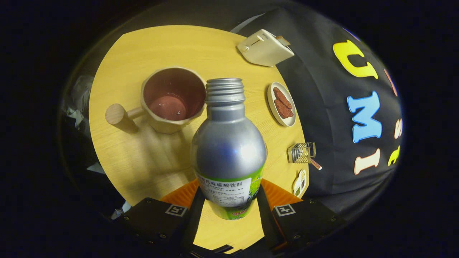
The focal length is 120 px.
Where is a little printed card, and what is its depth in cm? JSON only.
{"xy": [299, 182], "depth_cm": 43.6}
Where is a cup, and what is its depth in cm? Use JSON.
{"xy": [174, 98], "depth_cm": 19.3}
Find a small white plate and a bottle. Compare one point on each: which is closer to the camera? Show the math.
Small white plate: at (271, 104), depth ≈ 36.9 cm
Bottle: at (229, 143), depth ≈ 7.3 cm
Compare the depths: 7.3 < 36.9
Answer: bottle
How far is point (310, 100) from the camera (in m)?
0.567
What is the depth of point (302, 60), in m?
0.475
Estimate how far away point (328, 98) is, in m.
0.479
